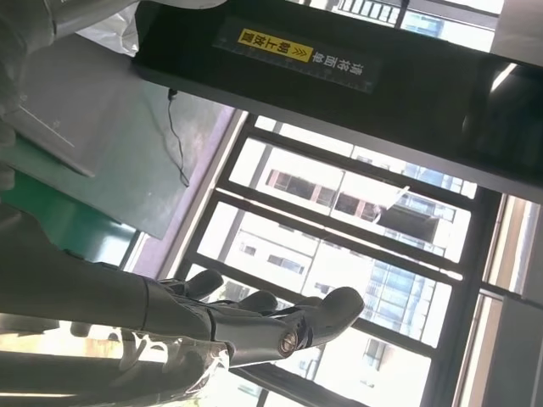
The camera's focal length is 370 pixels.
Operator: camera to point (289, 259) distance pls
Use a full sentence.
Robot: The distance between the lens and point (289, 259) is 270 cm.
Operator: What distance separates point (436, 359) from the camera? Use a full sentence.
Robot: Looking through the camera, point (436, 359) is about 231 cm away.
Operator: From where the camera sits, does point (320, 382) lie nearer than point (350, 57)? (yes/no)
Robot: no
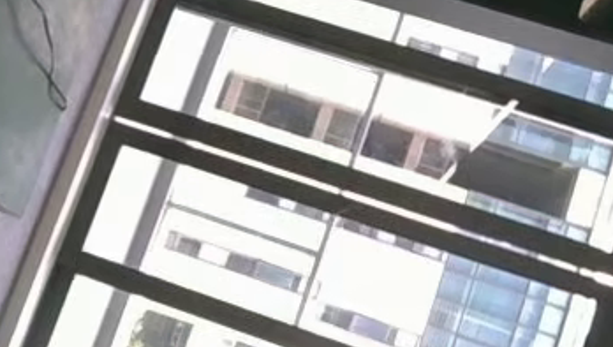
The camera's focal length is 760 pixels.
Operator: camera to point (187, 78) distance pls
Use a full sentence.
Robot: The distance between the lens and point (187, 78) is 300 cm.
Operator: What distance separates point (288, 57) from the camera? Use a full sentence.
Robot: Looking through the camera, point (288, 57) is about 299 cm away.
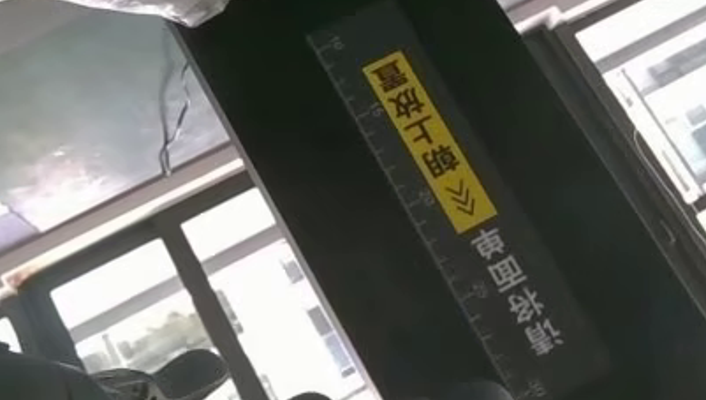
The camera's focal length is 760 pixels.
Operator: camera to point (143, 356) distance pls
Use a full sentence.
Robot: The distance between the lens and point (143, 356) is 261 cm.
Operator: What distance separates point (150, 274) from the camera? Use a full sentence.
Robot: Looking through the camera, point (150, 274) is about 271 cm away.
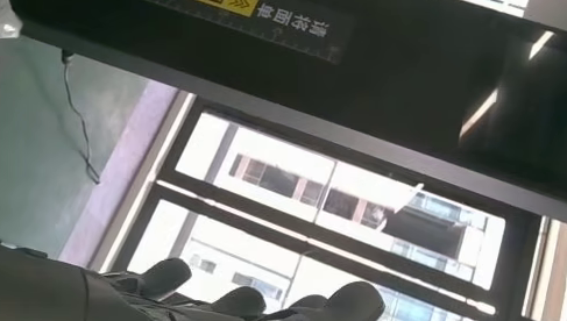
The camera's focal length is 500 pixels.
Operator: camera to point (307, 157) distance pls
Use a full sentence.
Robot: The distance between the lens and point (307, 157) is 289 cm.
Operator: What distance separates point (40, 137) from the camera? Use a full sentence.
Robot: Looking through the camera, point (40, 137) is about 57 cm away.
